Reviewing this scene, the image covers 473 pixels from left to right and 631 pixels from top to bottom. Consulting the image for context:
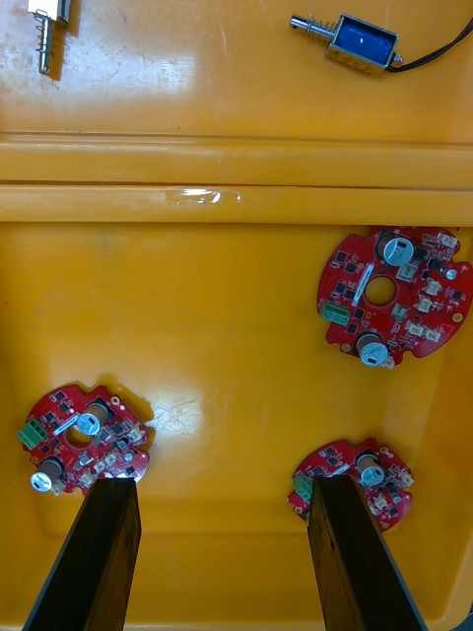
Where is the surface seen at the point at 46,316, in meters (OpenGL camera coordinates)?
(-0.116, -0.007, -0.247)

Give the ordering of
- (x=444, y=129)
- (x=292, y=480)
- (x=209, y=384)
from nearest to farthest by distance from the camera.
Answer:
1. (x=444, y=129)
2. (x=209, y=384)
3. (x=292, y=480)

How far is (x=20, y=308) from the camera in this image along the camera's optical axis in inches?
9.64

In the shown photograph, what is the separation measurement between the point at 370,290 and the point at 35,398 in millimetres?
237

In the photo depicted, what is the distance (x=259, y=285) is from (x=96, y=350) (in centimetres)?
11.6

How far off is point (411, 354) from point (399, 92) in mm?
160

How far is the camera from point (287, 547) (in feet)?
1.037

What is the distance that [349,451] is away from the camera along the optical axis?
0.286 meters

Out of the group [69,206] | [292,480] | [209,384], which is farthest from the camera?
[292,480]

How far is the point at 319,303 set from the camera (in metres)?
0.244

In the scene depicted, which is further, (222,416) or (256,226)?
(222,416)

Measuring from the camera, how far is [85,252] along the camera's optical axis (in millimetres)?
232

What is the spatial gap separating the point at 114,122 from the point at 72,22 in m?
0.048

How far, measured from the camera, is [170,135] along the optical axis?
209mm

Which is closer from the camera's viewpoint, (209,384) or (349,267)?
(349,267)

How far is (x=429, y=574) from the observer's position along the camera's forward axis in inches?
10.97

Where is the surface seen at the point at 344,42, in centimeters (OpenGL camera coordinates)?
(5.7, 12.7, -18.4)

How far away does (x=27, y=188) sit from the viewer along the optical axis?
15.8 cm

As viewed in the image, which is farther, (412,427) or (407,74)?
(412,427)

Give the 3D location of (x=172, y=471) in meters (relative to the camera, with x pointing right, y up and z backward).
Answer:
(-0.041, -0.127, -0.296)

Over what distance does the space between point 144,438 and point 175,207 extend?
0.182 m

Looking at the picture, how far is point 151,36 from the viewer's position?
0.192m

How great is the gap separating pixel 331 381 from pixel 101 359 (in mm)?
158
